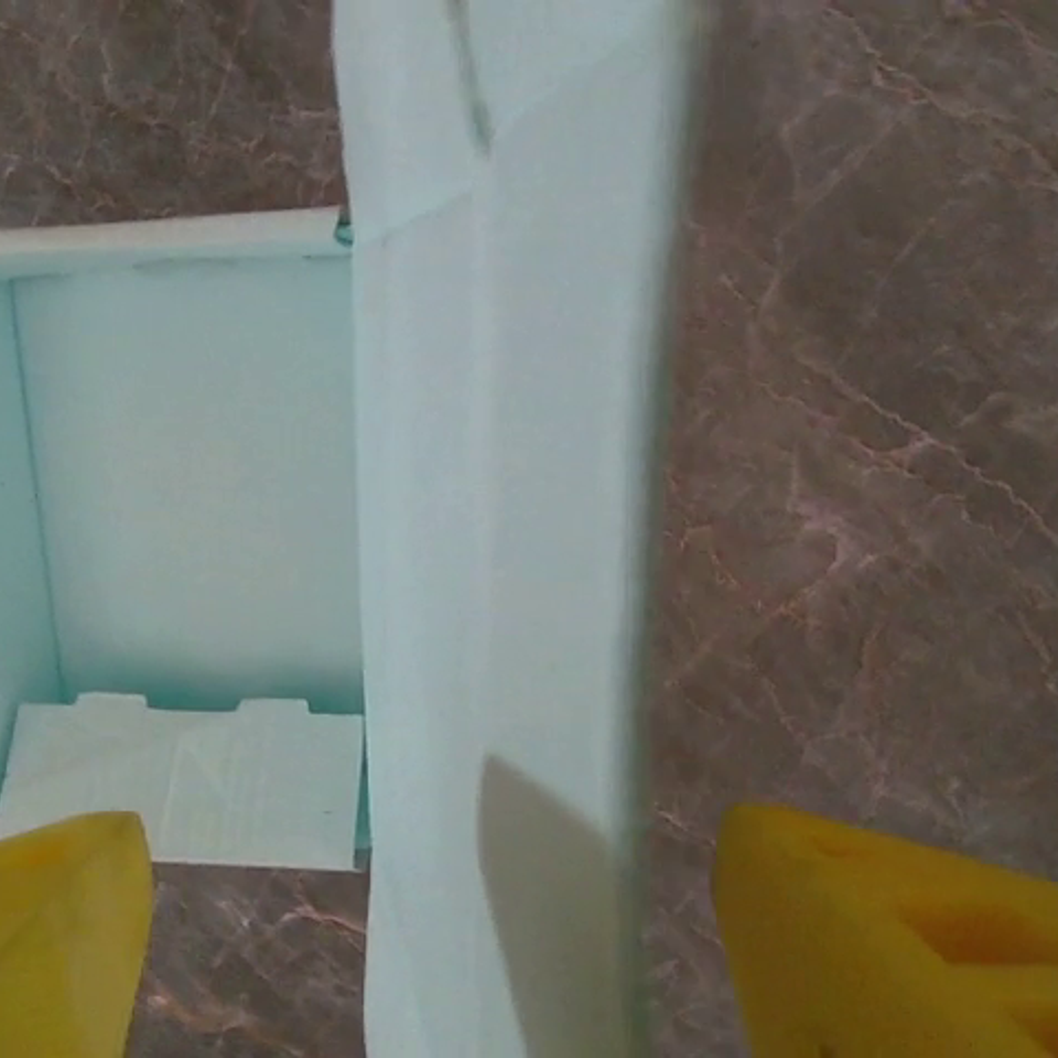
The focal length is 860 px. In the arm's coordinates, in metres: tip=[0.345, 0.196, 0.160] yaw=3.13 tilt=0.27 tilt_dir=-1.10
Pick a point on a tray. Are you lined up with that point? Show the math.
Tray: pixel (153, 486)
Where the gripper would land: (495, 538)
Error right in the picture ≈ -0.094 m
Error up in the picture ≈ 0.013 m
Picture right, in the arm's axes = (cos(yaw), sin(yaw)) = (cos(3.13), sin(3.13)) = (-1.000, 0.012)
Picture up, in the arm's axes = (-sin(yaw), cos(yaw)) = (-0.012, -1.000)
Move = error right × picture right + error up × picture up = -0.094 × (-1.000, 0.012) + 0.013 × (-0.012, -1.000) = (0.094, -0.014) m
Target = tip + move = (0.345, 0.196) + (0.094, -0.014) = (0.439, 0.182) m
Length of the move = √(0.094² + (-0.014)²) = 0.095 m
Lined up (within 0.02 m)? 0.095 ≥ 0.02, so no
